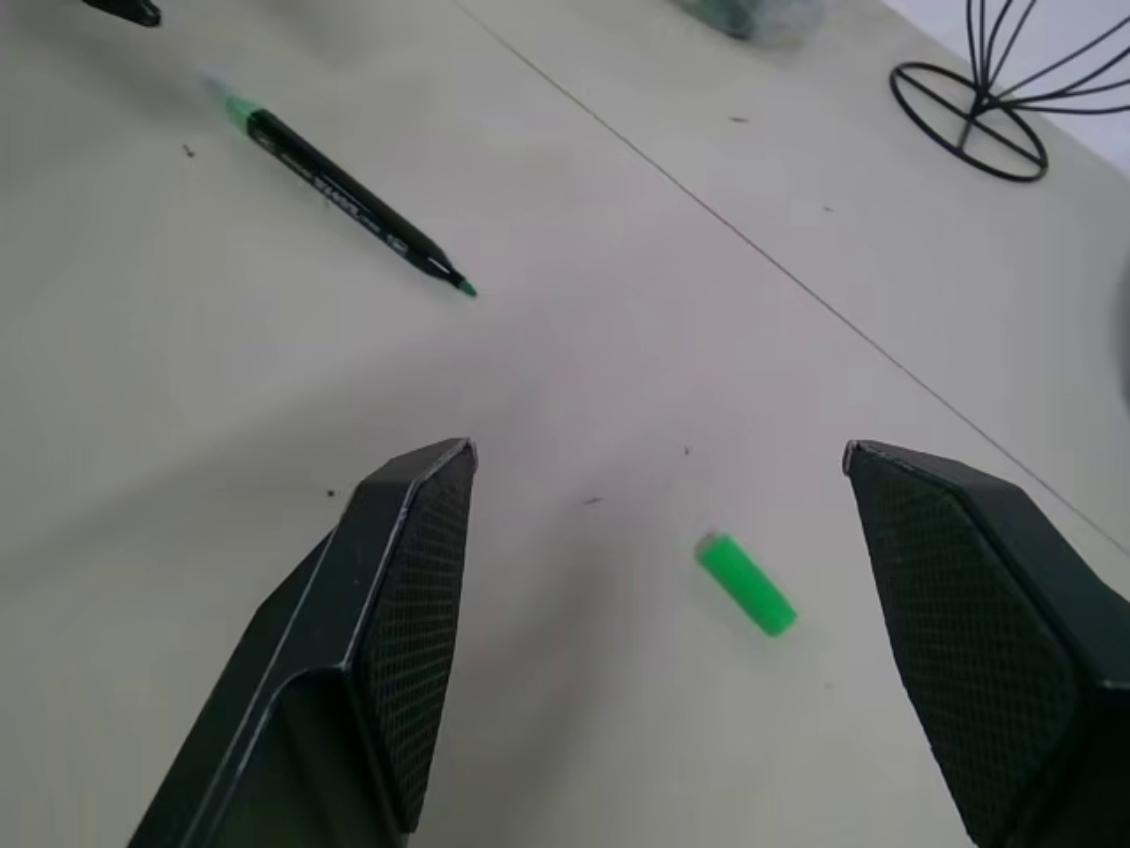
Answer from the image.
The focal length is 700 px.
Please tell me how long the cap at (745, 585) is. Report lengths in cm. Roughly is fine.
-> 4 centimeters
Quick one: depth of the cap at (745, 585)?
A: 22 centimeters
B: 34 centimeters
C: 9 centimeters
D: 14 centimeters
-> A
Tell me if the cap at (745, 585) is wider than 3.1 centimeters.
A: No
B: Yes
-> A
